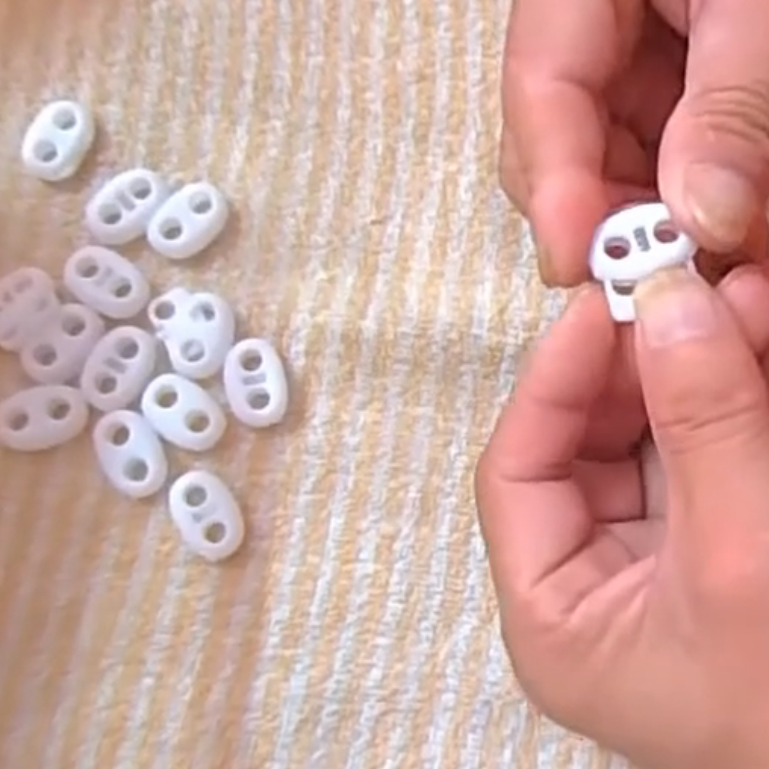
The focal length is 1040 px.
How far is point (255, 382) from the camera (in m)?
0.259
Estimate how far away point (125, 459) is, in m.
0.253
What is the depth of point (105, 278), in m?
0.261
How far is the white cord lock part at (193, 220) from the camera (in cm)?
27.0
